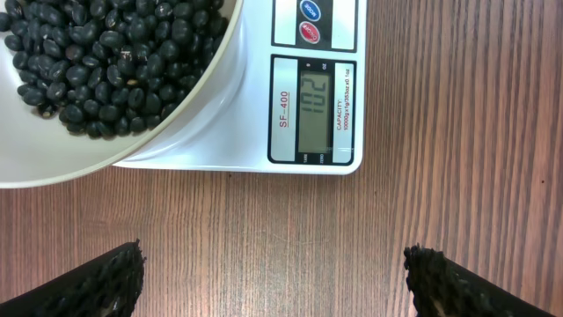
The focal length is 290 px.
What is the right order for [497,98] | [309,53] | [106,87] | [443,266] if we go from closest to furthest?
[443,266] → [106,87] → [309,53] → [497,98]

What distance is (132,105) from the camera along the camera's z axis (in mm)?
144

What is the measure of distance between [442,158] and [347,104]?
0.081m

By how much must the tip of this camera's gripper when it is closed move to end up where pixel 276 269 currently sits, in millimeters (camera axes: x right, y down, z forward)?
(-3, 43, 104)

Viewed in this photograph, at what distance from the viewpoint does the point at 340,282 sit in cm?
19.9

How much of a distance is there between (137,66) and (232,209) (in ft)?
0.347

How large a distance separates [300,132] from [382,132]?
0.062 metres

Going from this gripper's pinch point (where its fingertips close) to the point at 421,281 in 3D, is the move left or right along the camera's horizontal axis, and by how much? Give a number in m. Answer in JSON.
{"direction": "right", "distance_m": 0.047}

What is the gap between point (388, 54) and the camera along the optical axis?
0.200 meters

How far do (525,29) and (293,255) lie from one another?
22.9 centimetres

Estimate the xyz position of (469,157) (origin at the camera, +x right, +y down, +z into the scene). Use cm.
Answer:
(13.2, -0.2, 20.0)

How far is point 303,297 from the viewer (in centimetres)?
19.9

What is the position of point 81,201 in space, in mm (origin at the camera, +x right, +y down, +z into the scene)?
(-142, 29, 199)

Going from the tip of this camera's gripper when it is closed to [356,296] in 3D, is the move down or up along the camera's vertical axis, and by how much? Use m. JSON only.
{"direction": "down", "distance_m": 0.062}

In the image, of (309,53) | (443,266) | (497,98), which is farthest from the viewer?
(497,98)

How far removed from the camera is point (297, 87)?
0.588 feet

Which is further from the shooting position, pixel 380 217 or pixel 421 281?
pixel 380 217

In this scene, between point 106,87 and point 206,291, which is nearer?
point 106,87

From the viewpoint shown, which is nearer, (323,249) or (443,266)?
(443,266)

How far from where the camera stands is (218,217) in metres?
0.199

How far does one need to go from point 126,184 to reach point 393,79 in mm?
202

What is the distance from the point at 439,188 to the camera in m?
0.200

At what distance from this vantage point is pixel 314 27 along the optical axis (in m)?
0.181

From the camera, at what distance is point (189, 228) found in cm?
19.9

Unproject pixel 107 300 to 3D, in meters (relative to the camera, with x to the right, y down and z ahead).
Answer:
(-0.049, 0.040, 0.080)

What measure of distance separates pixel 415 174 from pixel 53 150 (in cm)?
21.5

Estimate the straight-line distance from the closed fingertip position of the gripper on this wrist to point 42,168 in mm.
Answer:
99
